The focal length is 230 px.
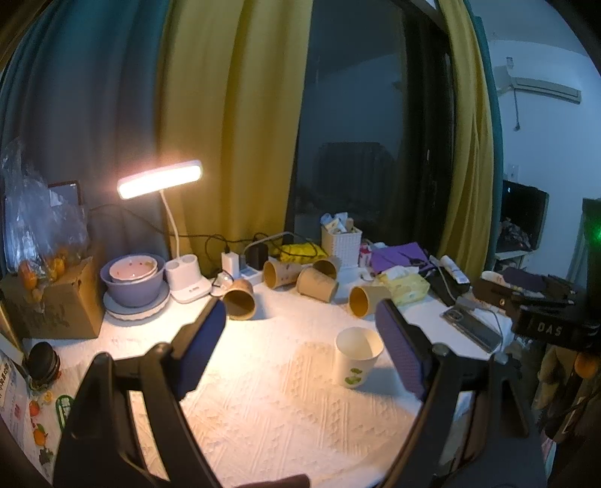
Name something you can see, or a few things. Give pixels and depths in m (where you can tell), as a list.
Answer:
- white paper cup (358,357)
- cardboard box (56,304)
- phone (473,327): 0.384 m
- lit desk lamp (160,184): 0.328 m

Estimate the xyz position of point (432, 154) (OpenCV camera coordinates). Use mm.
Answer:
(693, -458, 985)

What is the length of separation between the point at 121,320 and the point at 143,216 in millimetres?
244

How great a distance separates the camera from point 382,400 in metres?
0.271

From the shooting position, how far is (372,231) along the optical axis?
1078 millimetres

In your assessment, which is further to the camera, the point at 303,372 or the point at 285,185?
the point at 285,185

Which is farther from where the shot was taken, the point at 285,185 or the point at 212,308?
the point at 285,185

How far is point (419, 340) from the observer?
0.259 ft

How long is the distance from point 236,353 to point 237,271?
0.241 meters

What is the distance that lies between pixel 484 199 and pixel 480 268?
1.181 ft

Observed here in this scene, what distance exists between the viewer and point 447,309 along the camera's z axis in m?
0.471

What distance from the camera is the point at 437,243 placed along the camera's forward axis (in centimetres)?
108.4

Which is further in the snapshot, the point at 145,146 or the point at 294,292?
the point at 294,292

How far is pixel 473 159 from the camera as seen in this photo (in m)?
0.861

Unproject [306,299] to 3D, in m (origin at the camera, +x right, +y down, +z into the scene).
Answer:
(0.019, 0.135, 0.539)

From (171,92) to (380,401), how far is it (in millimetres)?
666

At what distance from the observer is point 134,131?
33.5 cm

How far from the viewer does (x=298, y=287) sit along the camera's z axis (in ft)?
1.756
